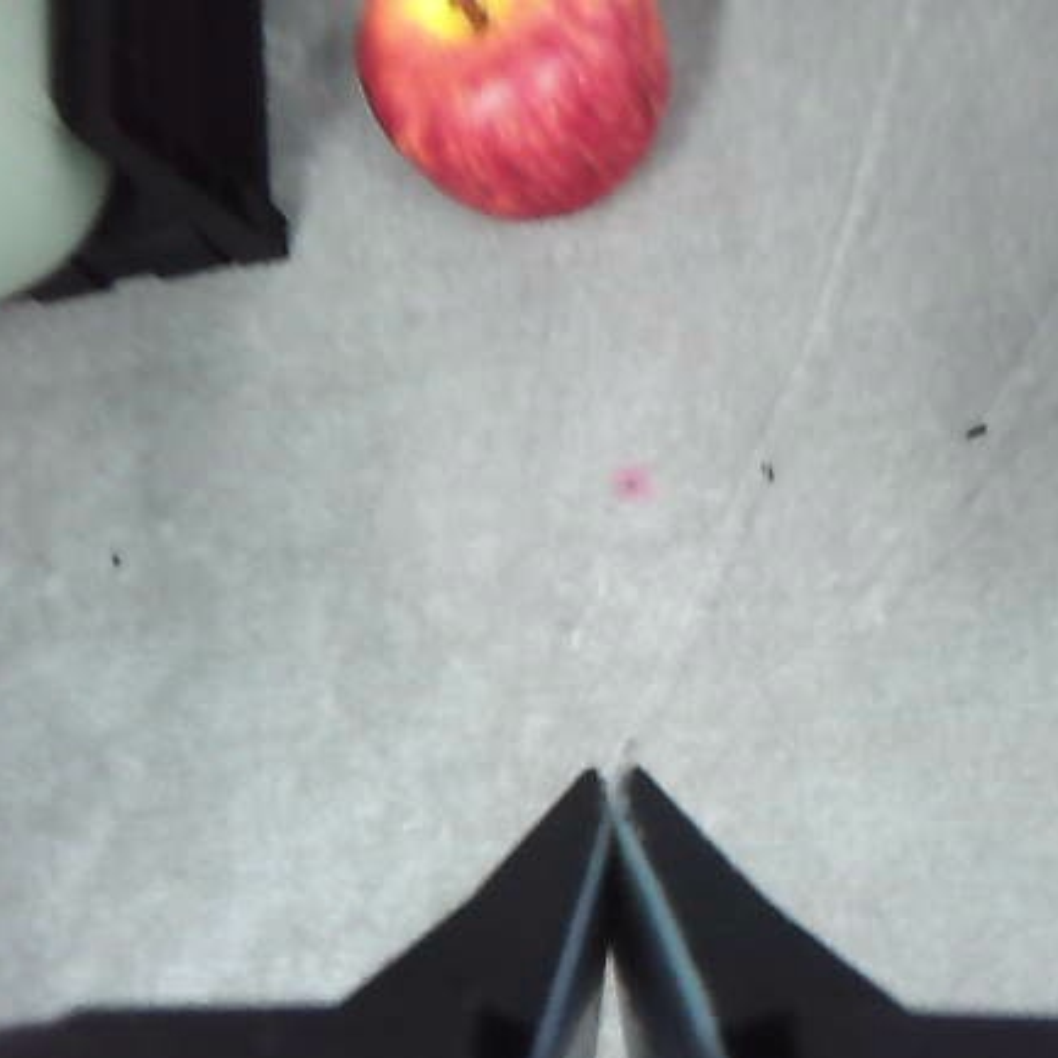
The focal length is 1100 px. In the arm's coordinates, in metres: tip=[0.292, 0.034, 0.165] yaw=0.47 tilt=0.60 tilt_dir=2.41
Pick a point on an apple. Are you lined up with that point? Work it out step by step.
Apple: pixel (526, 103)
Spot straight below the gripper: (758, 792)
Error right in the picture ≈ -0.045 m
Error up in the picture ≈ 0.159 m
Picture right, in the arm's axes = (cos(yaw), sin(yaw)) = (cos(0.47), sin(0.47)) = (0.892, 0.453)
Picture up, in the arm's axes = (-sin(yaw), cos(yaw)) = (-0.453, 0.892)
Move = error right × picture right + error up × picture up = -0.045 × (0.892, 0.453) + 0.159 × (-0.453, 0.892) = (-0.112, 0.121) m
Target = tip + move = (0.292, 0.034) + (-0.112, 0.121) = (0.180, 0.155) m
Distance to move = √((-0.112)² + 0.121²) = 0.165 m
Lined up (within 0.02 m)? 0.165 ≥ 0.02, so no
